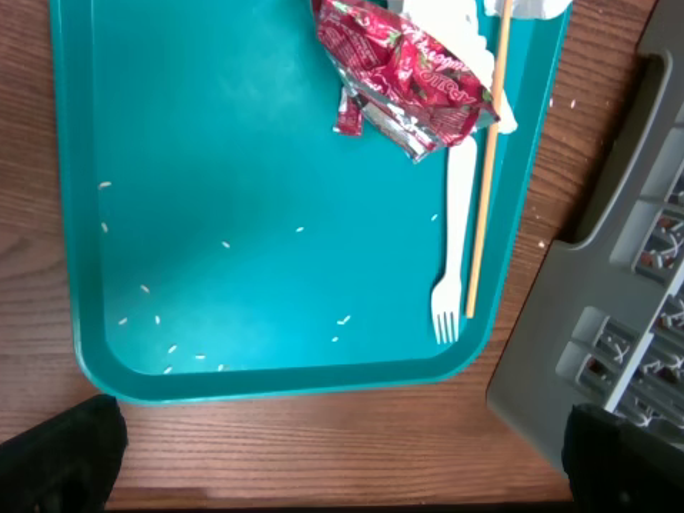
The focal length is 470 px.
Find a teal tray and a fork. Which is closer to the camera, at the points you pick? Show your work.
Teal tray: at (199, 86), depth ≈ 26.4 cm
Fork: at (447, 290), depth ≈ 36.1 cm
Compare the depths: 26.4 < 36.1
Answer: teal tray
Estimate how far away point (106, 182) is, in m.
0.27
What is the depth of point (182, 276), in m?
0.30
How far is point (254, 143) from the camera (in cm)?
28.4
